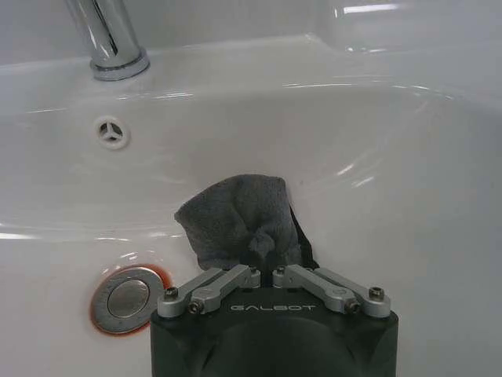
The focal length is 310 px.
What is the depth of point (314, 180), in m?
0.248
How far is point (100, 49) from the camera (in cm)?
24.1
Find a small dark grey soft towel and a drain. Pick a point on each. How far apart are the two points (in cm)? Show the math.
Small dark grey soft towel: pixel (239, 221), depth ≈ 22.3 cm
Drain: pixel (114, 135), depth ≈ 23.7 cm
Gap in the image plane ≈ 11.8 cm
Depth gap = 23.7 - 22.3 = 1.4 cm
Straight-line distance = √(gap in the image plane² + depth gap²) = √(11.8² + 1.4²) = 11.9 cm
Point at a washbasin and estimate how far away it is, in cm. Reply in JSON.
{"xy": [365, 215], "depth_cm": 24.4}
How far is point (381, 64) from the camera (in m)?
0.227
